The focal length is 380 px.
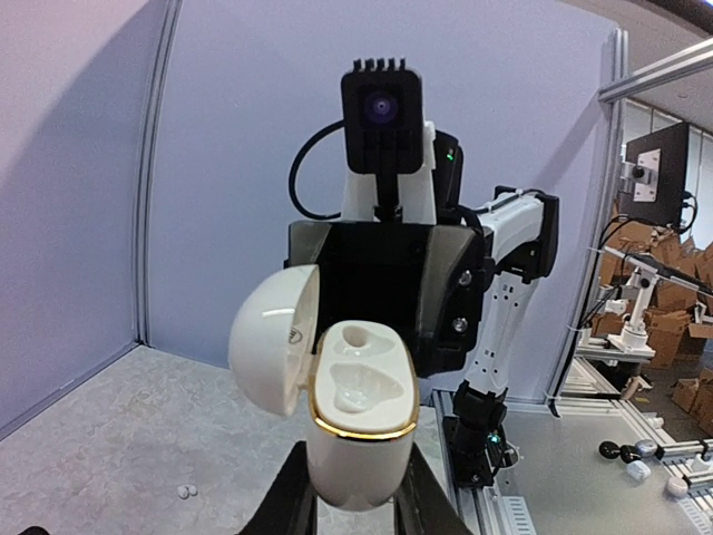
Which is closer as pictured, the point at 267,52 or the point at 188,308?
the point at 267,52

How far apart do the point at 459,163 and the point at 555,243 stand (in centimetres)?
30.6

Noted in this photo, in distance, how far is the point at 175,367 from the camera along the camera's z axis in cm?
74.9

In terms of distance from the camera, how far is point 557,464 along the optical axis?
56.8cm

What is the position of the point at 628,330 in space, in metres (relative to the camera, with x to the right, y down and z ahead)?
(1.015, 0.252, 1.128)

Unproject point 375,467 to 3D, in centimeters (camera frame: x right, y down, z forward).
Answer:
(0.4, 3.8, 6.3)

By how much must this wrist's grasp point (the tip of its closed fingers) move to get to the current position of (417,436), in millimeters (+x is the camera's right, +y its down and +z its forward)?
(119, 273, 559)

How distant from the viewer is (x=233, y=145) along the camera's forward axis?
2.511 feet

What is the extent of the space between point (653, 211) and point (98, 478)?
108.5 centimetres

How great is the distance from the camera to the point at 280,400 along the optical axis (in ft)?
0.26

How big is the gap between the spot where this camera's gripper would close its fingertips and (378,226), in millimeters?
108

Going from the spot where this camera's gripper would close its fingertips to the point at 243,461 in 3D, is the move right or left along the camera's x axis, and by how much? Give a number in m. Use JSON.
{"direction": "left", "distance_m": 0.171}

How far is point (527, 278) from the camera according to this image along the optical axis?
504 mm

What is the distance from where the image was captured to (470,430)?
0.58 meters

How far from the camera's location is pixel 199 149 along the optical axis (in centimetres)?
77.5

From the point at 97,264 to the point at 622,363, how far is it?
1.62 m

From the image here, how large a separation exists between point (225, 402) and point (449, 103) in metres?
0.73

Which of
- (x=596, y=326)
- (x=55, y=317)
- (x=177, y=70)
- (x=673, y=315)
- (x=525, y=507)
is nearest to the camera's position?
(x=525, y=507)

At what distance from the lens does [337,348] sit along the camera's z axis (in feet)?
0.26

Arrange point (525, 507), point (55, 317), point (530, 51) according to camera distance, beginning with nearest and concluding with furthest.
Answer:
1. point (525, 507)
2. point (55, 317)
3. point (530, 51)

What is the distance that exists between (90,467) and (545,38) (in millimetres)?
1146

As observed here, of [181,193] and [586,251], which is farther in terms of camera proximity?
[181,193]

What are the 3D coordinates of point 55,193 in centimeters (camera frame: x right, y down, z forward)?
(-53.6, -12.3, 52.9)

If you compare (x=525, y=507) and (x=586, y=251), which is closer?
(x=525, y=507)

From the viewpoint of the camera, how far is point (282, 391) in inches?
3.08

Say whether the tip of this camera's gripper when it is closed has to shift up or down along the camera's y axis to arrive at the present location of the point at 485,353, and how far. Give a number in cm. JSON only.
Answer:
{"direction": "down", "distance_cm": 8.9}

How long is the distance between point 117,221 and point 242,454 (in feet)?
1.86
